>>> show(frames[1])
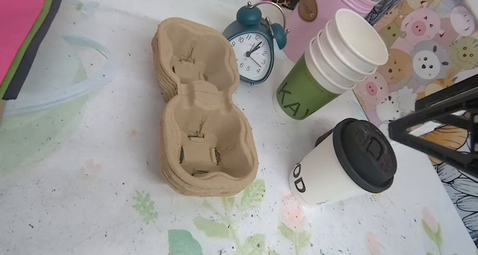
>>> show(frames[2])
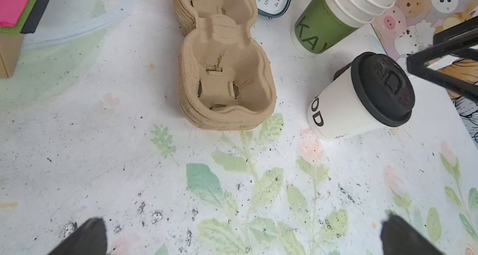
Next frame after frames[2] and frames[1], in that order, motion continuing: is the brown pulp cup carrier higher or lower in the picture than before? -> lower
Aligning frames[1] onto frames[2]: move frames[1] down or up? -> up
